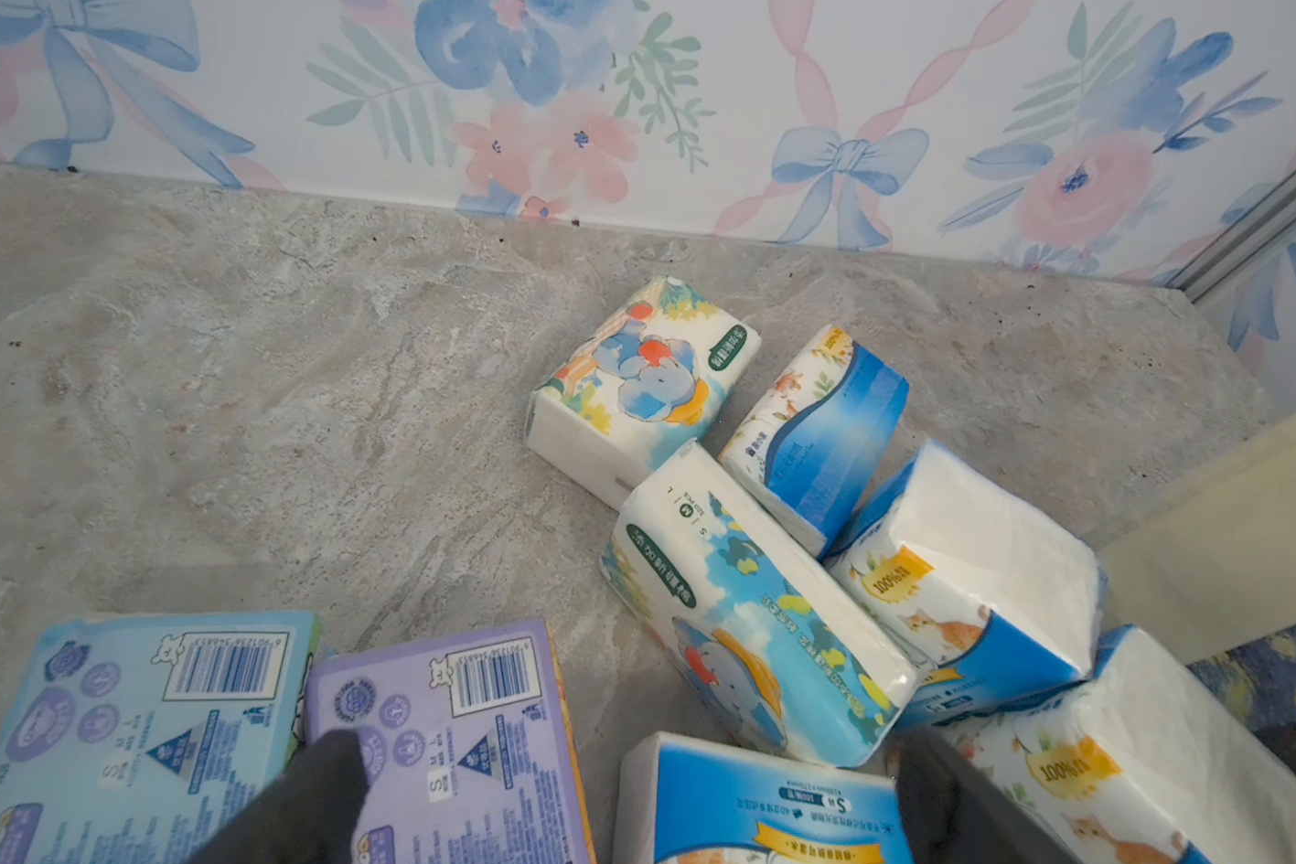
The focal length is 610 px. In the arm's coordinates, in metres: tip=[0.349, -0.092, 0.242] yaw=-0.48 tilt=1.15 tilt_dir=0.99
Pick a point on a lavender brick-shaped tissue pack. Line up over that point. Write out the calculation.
Lavender brick-shaped tissue pack: pixel (453, 777)
Going straight down, the gripper lands at: (527, 853)
Offset right in the image ≈ -0.030 m
Offset up in the image ≈ 0.021 m
Image right, in the arm's axes = (cos(yaw), sin(yaw)) = (cos(-0.48), sin(-0.48)) = (0.887, -0.462)
Image up, in the arm's axes = (-sin(yaw), cos(yaw)) = (0.462, 0.887)
Move = offset right × image right + offset up × image up = -0.030 × (0.887, -0.462) + 0.021 × (0.462, 0.887) = (-0.017, 0.032) m
Target = tip + move = (0.349, -0.092) + (-0.017, 0.032) = (0.332, -0.060) m
Distance to move = √((-0.017)² + 0.032²) = 0.036 m
Lined up to begin with (within 0.02 m)? 0.036 ≥ 0.02, so no
